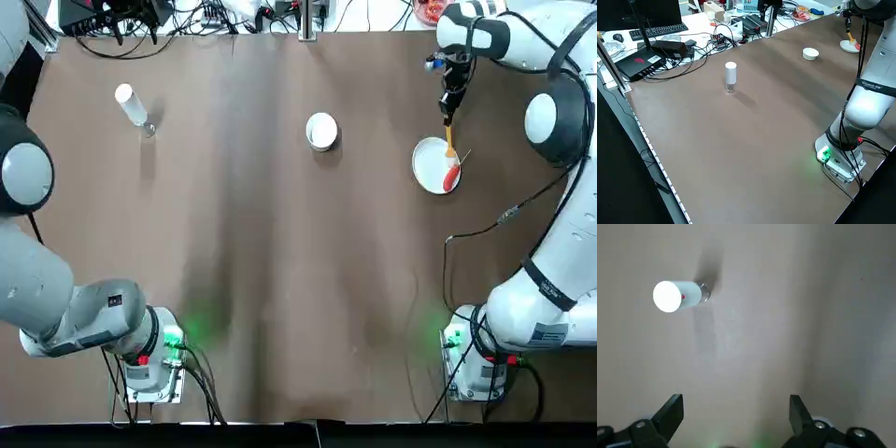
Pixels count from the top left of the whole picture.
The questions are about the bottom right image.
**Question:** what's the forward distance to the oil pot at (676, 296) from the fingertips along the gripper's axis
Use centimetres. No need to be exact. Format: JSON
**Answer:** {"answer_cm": 21}

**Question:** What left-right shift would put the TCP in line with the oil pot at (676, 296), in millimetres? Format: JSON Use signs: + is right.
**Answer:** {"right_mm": -132}

